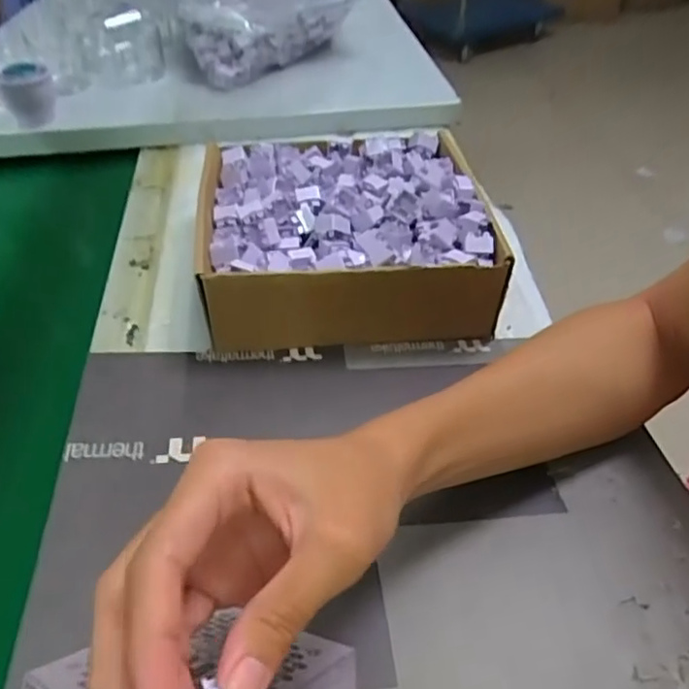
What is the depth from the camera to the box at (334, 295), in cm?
49.3
